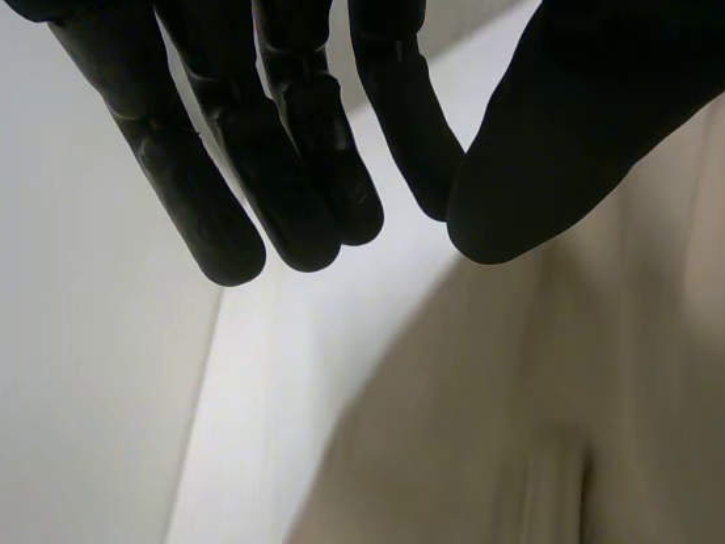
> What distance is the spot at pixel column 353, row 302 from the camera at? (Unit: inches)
~13.7 in
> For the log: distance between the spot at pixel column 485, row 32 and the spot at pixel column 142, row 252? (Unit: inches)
~17.7 in
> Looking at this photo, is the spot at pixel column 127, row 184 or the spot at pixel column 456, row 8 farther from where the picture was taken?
The spot at pixel column 456, row 8
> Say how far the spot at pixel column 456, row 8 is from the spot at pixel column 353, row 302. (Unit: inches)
~16.3 in
